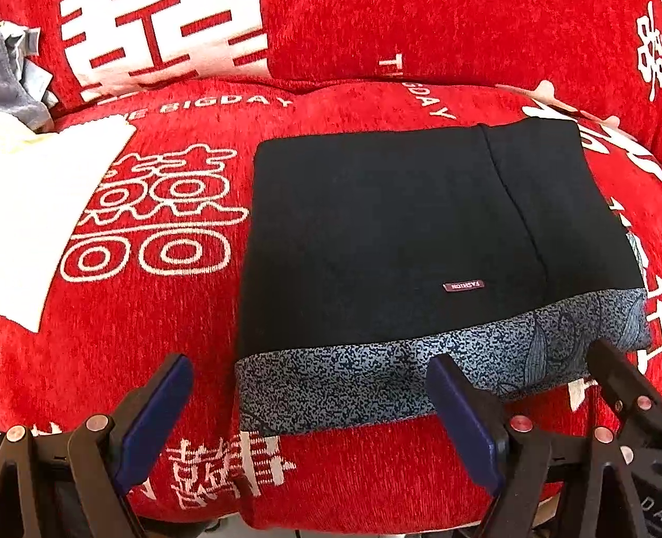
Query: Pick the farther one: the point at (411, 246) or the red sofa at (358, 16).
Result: red sofa
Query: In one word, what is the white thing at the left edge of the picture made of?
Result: Fabric
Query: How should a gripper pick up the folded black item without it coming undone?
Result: Grip all the layers together and lift slowly
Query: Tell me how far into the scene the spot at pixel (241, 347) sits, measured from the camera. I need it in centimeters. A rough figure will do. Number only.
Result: 16
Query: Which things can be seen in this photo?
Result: Folded dark garment, white cloth, grey cloth, red patterned fabric, gripper fingers
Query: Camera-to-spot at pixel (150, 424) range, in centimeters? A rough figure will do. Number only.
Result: 7
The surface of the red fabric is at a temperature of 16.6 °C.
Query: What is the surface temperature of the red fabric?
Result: The surface of the red fabric is at 16.6 °C.
